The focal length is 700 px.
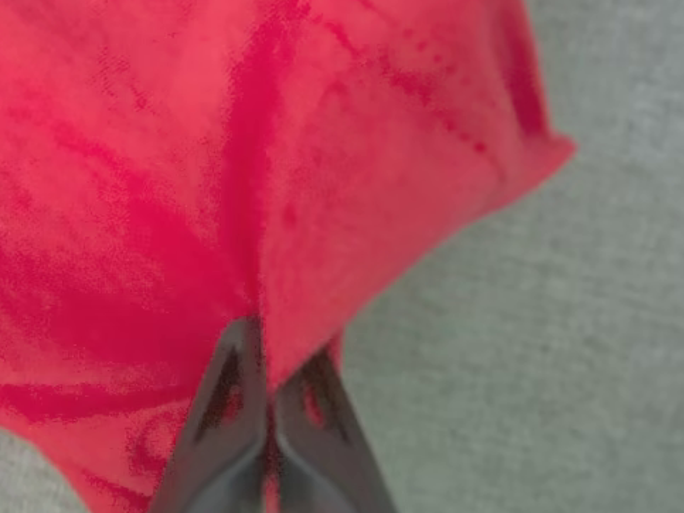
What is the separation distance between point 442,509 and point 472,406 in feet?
0.069

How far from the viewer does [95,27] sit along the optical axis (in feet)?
0.359

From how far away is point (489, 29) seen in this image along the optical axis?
0.372 ft

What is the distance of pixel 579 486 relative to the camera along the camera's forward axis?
13.4 centimetres

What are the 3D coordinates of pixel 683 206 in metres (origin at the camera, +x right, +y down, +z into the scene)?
(0.060, -0.009, 0.130)

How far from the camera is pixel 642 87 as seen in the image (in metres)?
0.127

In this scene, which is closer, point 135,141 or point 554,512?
point 135,141

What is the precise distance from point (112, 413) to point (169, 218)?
0.035m

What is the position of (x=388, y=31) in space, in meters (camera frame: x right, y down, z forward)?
(0.007, -0.035, 0.110)

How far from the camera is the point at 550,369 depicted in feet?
0.428

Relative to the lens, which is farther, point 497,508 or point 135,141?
point 497,508

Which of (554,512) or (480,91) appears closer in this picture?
(480,91)

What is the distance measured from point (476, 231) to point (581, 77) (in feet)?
0.104

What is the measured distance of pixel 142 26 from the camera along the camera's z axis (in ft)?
0.361

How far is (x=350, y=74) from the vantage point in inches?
4.32

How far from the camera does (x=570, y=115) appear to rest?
126 millimetres

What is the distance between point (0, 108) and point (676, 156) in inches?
4.60

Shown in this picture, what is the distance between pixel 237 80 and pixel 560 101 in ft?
0.185

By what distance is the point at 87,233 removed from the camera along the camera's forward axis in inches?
4.42

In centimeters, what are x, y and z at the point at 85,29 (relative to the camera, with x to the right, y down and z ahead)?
(-4.2, -3.7, 10.9)

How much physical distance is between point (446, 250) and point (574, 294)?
0.025 metres
